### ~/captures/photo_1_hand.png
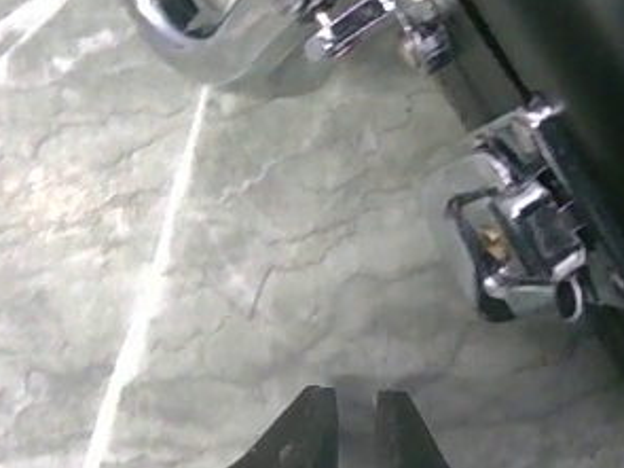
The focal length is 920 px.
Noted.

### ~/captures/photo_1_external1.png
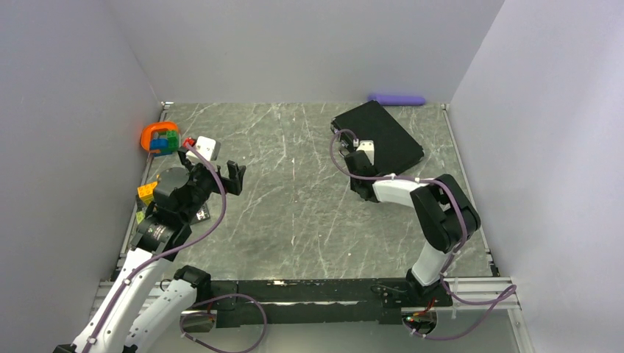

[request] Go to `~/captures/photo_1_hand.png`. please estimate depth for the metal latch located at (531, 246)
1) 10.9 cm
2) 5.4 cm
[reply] 1
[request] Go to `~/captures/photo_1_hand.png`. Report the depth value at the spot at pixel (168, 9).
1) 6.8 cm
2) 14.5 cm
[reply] 2
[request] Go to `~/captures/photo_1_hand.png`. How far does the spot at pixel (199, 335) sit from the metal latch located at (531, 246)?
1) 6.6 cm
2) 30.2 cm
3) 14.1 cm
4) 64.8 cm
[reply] 1
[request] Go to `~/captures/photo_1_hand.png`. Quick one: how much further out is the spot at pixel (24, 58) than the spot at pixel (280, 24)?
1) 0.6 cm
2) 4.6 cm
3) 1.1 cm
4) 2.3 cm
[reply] 4
